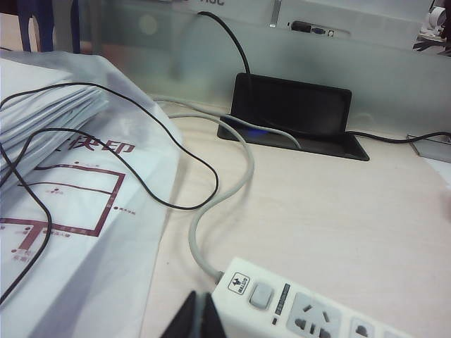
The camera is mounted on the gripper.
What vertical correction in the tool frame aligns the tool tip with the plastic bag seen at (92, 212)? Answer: 9.9 cm down
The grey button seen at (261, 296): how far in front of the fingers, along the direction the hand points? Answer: 9.5 cm
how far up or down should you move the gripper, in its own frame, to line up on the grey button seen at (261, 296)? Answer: 11.5 cm down
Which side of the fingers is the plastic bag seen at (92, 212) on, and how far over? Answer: 12.1 cm left
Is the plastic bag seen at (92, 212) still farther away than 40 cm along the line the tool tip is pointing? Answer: no
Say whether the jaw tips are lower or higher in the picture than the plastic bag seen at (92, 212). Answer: lower
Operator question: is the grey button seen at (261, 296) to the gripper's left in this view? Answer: no
